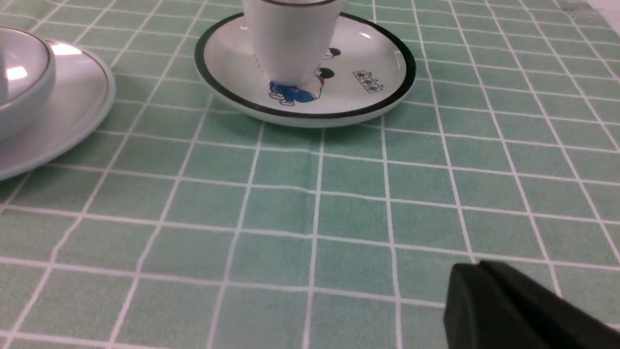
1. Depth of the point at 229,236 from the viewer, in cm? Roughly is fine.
approx. 27 cm
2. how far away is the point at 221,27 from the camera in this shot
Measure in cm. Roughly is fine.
approx. 41 cm
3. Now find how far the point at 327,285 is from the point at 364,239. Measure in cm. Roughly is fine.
approx. 4 cm
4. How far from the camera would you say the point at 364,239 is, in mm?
approx. 273 mm
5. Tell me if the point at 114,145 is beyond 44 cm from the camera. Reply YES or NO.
NO
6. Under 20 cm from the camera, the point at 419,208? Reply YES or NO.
NO
